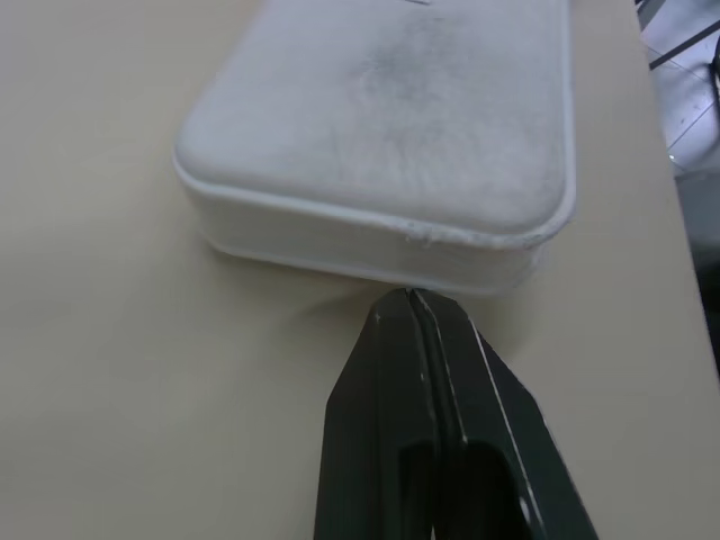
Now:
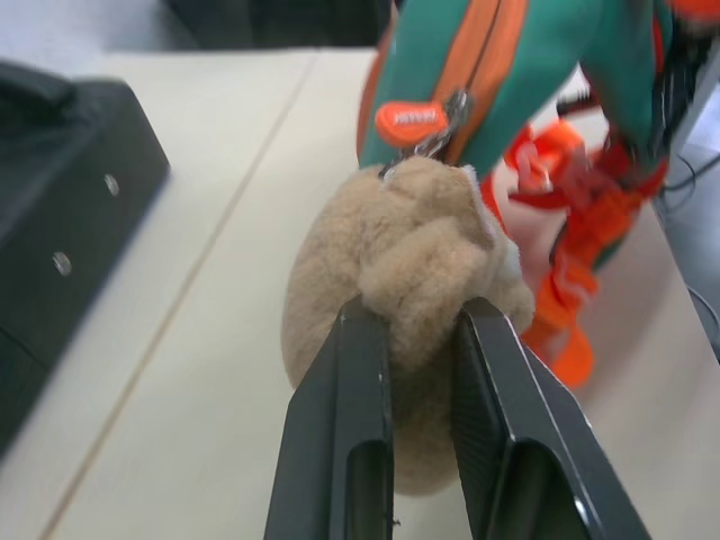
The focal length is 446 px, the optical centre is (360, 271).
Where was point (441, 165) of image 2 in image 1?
moved
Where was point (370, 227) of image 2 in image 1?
moved
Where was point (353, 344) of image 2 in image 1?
on the gripper
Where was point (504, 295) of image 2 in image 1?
moved
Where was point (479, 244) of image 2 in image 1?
moved
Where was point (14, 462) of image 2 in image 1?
out of view
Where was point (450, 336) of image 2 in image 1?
on the gripper
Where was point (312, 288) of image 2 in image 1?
moved
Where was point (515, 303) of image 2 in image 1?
moved
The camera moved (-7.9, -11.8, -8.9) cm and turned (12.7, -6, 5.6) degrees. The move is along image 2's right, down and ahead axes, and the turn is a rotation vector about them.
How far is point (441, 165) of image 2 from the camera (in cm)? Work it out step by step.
In image 1: it moved, so can't triangulate
Depth by eye ≈ 9.7 cm
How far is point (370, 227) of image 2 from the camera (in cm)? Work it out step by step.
In image 1: it moved, so can't triangulate
Depth by eye ≈ 9.7 cm
